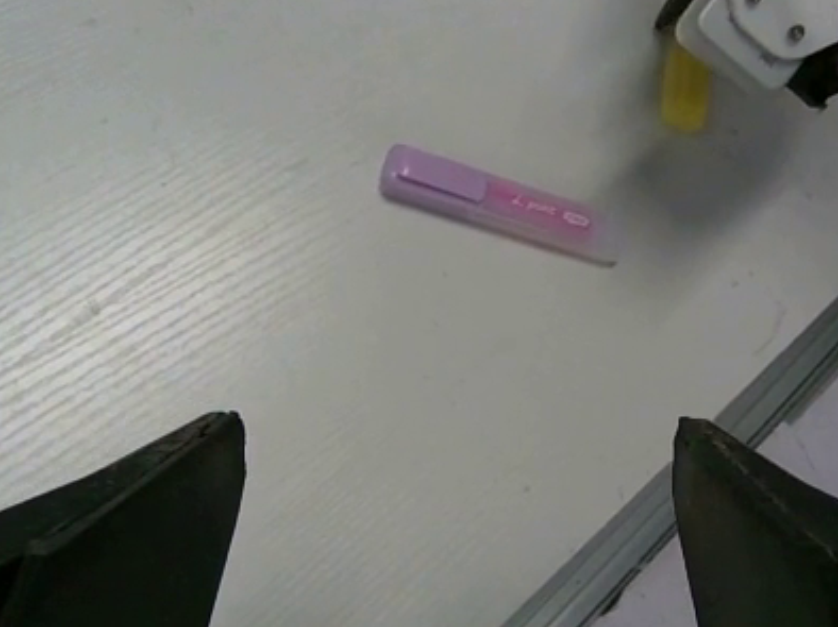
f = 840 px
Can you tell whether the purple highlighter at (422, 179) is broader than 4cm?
nope
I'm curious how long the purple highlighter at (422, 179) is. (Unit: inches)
approx. 4.5in
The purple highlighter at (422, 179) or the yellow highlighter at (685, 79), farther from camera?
the yellow highlighter
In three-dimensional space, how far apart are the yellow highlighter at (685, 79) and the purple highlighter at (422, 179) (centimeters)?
approx. 15.9cm
